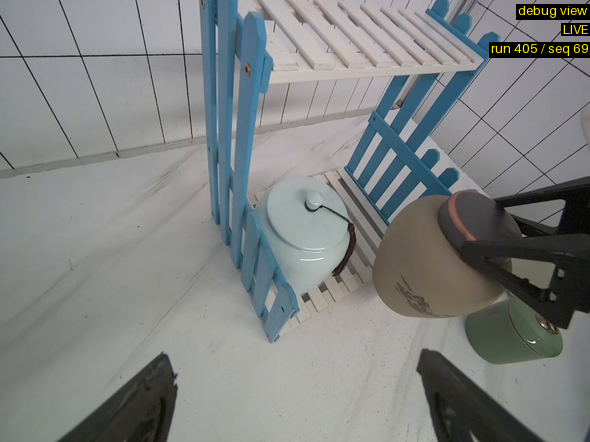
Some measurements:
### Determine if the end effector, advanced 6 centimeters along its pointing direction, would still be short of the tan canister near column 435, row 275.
yep

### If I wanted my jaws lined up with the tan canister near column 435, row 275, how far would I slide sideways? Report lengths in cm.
right 13.3 centimeters

